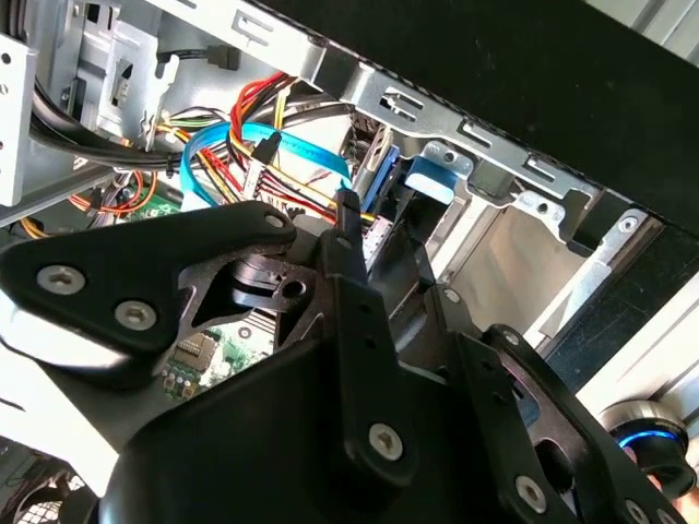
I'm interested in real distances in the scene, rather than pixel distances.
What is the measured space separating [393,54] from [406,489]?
0.102 metres

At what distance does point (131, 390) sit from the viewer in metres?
0.069

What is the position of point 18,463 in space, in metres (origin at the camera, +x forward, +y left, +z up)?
(0.348, 0.268, -0.166)

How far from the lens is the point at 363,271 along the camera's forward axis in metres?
0.112

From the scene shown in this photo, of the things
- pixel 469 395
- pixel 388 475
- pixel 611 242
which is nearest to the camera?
pixel 388 475

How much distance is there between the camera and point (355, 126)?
0.837ft

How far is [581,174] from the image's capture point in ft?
0.405

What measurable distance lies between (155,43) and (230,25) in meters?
0.135

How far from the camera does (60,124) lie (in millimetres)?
199

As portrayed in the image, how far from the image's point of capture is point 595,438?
0.305ft

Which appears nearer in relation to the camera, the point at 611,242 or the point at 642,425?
the point at 611,242

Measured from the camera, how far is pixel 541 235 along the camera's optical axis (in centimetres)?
21.5

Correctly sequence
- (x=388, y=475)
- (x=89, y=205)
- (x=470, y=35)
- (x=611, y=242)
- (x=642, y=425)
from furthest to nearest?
1. (x=642, y=425)
2. (x=89, y=205)
3. (x=611, y=242)
4. (x=470, y=35)
5. (x=388, y=475)

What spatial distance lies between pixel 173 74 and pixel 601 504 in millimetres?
254

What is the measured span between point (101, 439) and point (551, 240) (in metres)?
0.190

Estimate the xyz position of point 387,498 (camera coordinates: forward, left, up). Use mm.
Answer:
(61, -6, -34)

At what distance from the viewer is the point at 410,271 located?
138 millimetres

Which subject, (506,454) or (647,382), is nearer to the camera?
(506,454)

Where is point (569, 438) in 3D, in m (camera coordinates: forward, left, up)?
(0.095, -0.049, -0.040)

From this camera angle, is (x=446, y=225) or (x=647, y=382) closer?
(x=446, y=225)

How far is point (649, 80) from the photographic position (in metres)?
0.110

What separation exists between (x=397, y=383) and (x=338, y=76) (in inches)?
3.46

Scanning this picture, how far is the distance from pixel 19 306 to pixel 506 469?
0.079 m
